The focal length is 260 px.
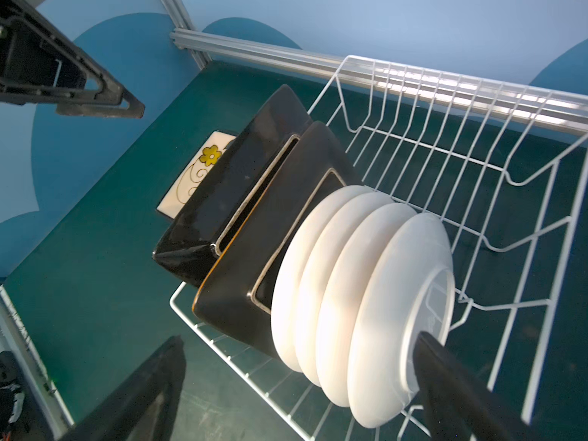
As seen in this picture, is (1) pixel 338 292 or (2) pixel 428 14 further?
(2) pixel 428 14

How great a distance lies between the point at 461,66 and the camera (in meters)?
0.394

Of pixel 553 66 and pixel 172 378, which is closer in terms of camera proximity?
pixel 172 378

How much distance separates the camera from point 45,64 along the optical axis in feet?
0.634

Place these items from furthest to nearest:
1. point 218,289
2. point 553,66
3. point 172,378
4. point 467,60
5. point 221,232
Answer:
point 467,60 > point 553,66 > point 221,232 > point 218,289 > point 172,378

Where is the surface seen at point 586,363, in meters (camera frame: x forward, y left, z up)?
(0.292, -0.320, -0.147)

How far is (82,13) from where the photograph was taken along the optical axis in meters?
0.516

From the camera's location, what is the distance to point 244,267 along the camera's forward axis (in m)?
0.215

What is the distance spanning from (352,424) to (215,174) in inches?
12.26

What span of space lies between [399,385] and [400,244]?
11.6 cm

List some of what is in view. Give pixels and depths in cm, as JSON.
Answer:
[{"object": "square plates", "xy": [242, 197], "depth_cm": 24.8}]

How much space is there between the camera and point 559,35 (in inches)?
12.04

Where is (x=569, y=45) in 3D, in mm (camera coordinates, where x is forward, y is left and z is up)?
(309, -345, 203)

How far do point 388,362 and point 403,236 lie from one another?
0.096m

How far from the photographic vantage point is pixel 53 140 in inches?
22.01

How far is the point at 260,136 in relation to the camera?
25.3cm

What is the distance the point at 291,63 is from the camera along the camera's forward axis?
0.520 m

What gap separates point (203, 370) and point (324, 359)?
0.253 meters
